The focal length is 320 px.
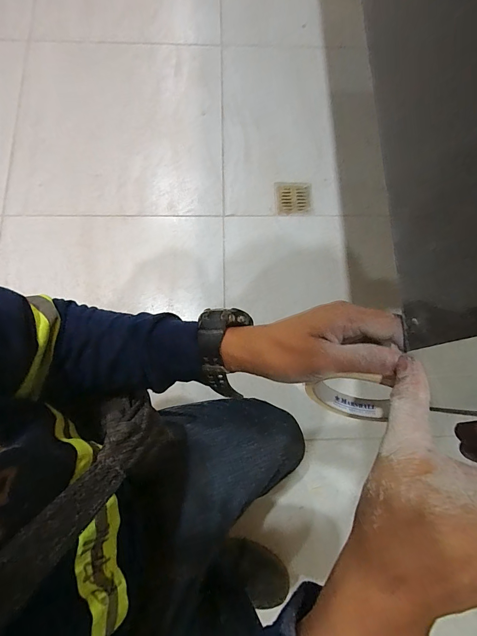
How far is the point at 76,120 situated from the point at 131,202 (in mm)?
355

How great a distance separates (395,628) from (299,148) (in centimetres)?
104.4

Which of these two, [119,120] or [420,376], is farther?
[119,120]

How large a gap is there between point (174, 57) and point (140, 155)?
388mm

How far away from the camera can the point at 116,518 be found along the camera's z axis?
31.5 cm

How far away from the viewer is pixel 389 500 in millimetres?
179

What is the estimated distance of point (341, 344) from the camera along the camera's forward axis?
25.0 centimetres

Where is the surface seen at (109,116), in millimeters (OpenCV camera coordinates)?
(-399, -624, 994)

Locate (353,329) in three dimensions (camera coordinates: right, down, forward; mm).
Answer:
(88, 9, 245)

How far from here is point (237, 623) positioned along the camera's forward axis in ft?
1.293

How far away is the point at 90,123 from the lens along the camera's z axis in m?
0.985

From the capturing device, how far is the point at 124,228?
895mm

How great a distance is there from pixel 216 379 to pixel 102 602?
0.199 m

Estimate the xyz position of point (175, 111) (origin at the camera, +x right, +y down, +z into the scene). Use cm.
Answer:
(-19.3, -63.4, 98.5)

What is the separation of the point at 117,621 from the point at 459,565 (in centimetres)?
27.9

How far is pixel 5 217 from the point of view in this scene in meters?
0.866

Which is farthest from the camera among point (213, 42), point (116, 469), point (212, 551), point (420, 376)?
point (213, 42)

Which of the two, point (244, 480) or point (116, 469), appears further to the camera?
point (244, 480)

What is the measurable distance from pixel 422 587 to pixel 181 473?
14.25 inches

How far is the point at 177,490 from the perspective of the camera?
0.454m

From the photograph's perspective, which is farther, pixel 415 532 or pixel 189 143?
pixel 189 143

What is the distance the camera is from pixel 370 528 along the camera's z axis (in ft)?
0.595

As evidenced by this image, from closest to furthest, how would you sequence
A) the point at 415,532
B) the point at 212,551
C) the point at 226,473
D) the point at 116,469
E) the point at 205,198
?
the point at 415,532 → the point at 116,469 → the point at 212,551 → the point at 226,473 → the point at 205,198
